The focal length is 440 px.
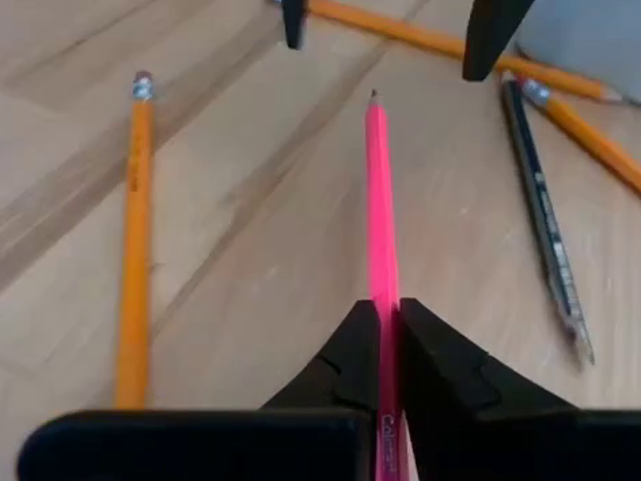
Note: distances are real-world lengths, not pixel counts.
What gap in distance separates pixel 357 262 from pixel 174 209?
0.213 feet

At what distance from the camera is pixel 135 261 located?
0.137 metres

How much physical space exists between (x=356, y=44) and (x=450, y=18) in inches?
2.53

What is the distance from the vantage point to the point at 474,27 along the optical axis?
4.82 inches

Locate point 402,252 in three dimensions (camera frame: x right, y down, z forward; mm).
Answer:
(28, 4, 148)

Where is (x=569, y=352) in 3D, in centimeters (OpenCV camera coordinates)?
(7.7, 3.4, 13.1)

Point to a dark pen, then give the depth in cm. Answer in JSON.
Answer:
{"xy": [543, 212], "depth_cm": 15.6}

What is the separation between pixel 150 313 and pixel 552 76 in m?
0.205

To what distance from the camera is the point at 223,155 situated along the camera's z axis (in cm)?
16.9

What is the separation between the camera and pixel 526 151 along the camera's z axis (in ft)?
0.571

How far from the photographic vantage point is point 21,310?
0.420ft

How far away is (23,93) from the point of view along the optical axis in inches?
7.13

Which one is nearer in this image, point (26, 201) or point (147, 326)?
point (147, 326)

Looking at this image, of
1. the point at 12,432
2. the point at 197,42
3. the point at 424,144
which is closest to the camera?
the point at 12,432

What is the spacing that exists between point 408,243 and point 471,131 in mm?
70

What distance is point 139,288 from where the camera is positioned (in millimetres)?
132

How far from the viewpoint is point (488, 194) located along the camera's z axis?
0.545 ft

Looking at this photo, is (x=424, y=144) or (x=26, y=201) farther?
(x=424, y=144)

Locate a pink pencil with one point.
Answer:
[378,200]
